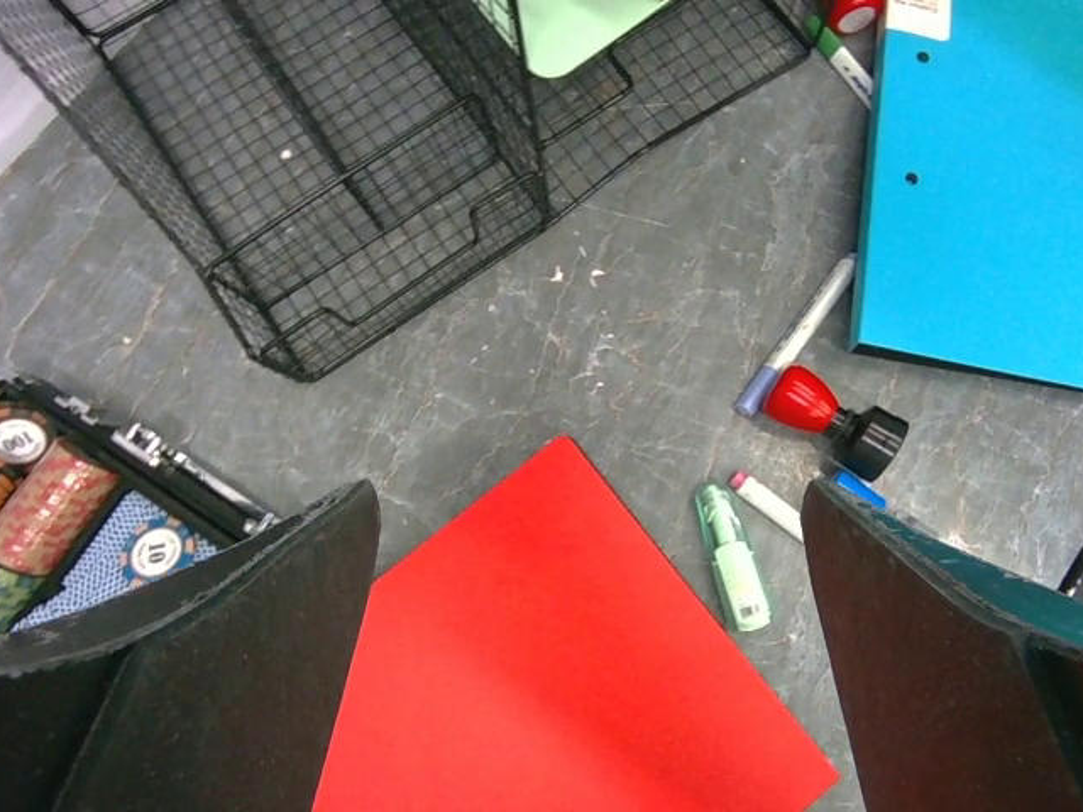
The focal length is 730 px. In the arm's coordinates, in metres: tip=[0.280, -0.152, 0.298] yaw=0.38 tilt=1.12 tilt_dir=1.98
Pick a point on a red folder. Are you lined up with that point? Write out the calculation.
Red folder: pixel (554, 692)
Spot straight below the gripper: (619, 550)
Error right in the picture ≈ -0.034 m
Error up in the picture ≈ -0.072 m
Picture right, in the arm's axes = (cos(yaw), sin(yaw)) = (cos(0.38), sin(0.38)) = (0.929, 0.371)
Picture up, in the arm's axes = (-sin(yaw), cos(yaw)) = (-0.371, 0.929)
Move = error right × picture right + error up × picture up = -0.034 × (0.929, 0.371) + (-0.072) × (-0.371, 0.929) = (-0.005, -0.080) m
New position = tip + move = (0.280, -0.152) + (-0.005, -0.080) = (0.275, -0.232) m
Length of the move = √((-0.005)² + (-0.080)²) = 0.080 m
Lined up (within 0.02 m)? 0.080 ≥ 0.02, so no
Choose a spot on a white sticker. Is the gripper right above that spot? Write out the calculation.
White sticker: pixel (16, 435)
Spot straight below the gripper: (619, 550)
Error right in the picture ≈ -0.349 m
Error up in the picture ≈ 0.066 m
Picture right, in the arm's axes = (cos(yaw), sin(yaw)) = (cos(0.38), sin(0.38)) = (0.929, 0.371)
Picture up, in the arm's axes = (-sin(yaw), cos(yaw)) = (-0.371, 0.929)
Move = error right × picture right + error up × picture up = -0.349 × (0.929, 0.371) + 0.066 × (-0.371, 0.929) = (-0.349, -0.068) m
New position = tip + move = (0.280, -0.152) + (-0.349, -0.068) = (-0.069, -0.220) m
Length of the move = √((-0.349)² + (-0.068)²) = 0.356 m
Lined up (within 0.02 m)? 0.356 ≥ 0.02, so no
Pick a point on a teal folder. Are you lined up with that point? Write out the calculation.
Teal folder: pixel (1048, 271)
Spot straight below the gripper: (619, 550)
Error right in the picture ≈ 0.257 m
Error up in the picture ≈ 0.163 m
Picture right, in the arm's axes = (cos(yaw), sin(yaw)) = (cos(0.38), sin(0.38)) = (0.929, 0.371)
Picture up, in the arm's axes = (-sin(yaw), cos(yaw)) = (-0.371, 0.929)
Move = error right × picture right + error up × picture up = 0.257 × (0.929, 0.371) + 0.163 × (-0.371, 0.929) = (0.178, 0.247) m
New position = tip + move = (0.280, -0.152) + (0.178, 0.247) = (0.458, 0.095) m
Length of the move = √(0.178² + 0.247²) = 0.304 m
Lined up (within 0.02 m)? 0.304 ≥ 0.02, so no
